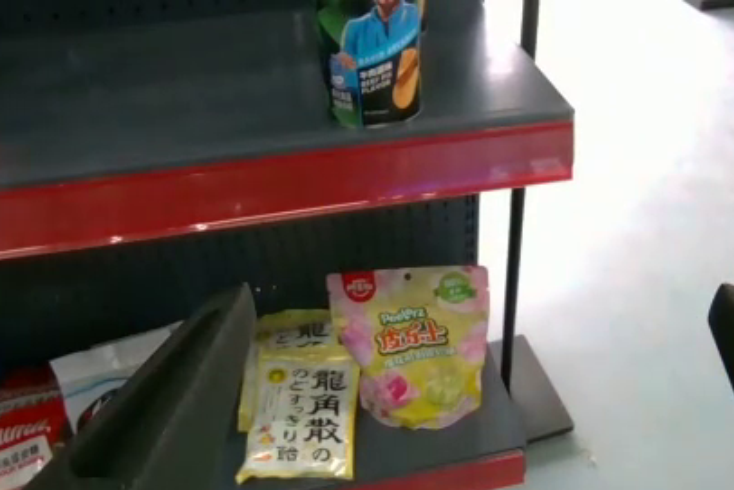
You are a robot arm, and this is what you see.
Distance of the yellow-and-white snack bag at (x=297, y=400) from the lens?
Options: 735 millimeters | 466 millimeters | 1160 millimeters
735 millimeters
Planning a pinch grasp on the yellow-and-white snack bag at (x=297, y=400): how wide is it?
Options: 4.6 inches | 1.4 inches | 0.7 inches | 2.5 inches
4.6 inches
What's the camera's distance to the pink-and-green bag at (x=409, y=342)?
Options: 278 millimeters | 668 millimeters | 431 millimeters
668 millimeters
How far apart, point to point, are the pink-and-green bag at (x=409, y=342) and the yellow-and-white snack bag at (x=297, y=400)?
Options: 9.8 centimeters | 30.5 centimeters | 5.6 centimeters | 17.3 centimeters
17.3 centimeters
